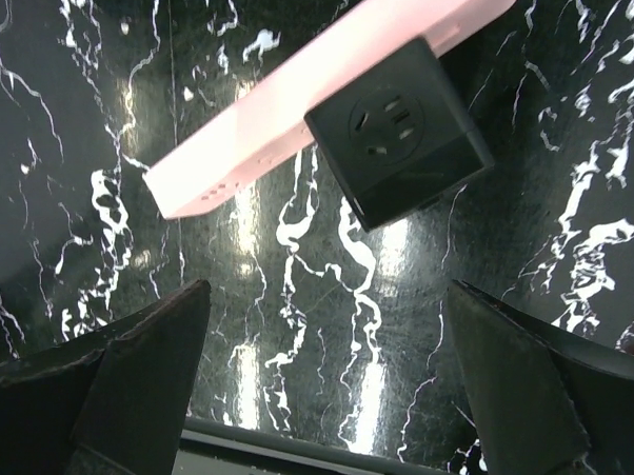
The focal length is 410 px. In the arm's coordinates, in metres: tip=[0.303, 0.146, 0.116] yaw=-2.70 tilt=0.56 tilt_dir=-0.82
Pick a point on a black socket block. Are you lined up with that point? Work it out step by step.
Black socket block: at (396, 135)
Where the gripper would land: (362, 210)
Gap right in the picture ≈ 0.021 m
Gap up in the picture ≈ 0.051 m
Picture right, in the arm's axes = (cos(yaw), sin(yaw)) = (cos(-2.70), sin(-2.70)) = (-0.904, -0.427)
Picture up, in the arm's axes = (-sin(yaw), cos(yaw)) = (0.427, -0.904)
Move = gap right × picture right + gap up × picture up = 0.021 × (-0.904, -0.427) + 0.051 × (0.427, -0.904) = (0.003, -0.055) m
Goal = tip + move = (0.303, 0.146) + (0.003, -0.055) = (0.306, 0.091) m
Length of the move = √(0.003² + (-0.055)²) = 0.055 m
Lined up (within 0.02 m)? 0.055 ≥ 0.02, so no
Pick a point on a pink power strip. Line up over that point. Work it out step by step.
Pink power strip: at (260, 130)
Where the gripper would land: (362, 210)
Gap right in the picture ≈ -0.042 m
Gap up in the picture ≈ 0.051 m
Picture right, in the arm's axes = (cos(yaw), sin(yaw)) = (cos(-2.70), sin(-2.70)) = (-0.904, -0.427)
Picture up, in the arm's axes = (-sin(yaw), cos(yaw)) = (0.427, -0.904)
Move = gap right × picture right + gap up × picture up = -0.042 × (-0.904, -0.427) + 0.051 × (0.427, -0.904) = (0.060, -0.028) m
Goal = tip + move = (0.303, 0.146) + (0.060, -0.028) = (0.363, 0.118) m
Length of the move = √(0.060² + (-0.028)²) = 0.066 m
Lined up before moving (within 0.02 m)? 0.066 ≥ 0.02, so no
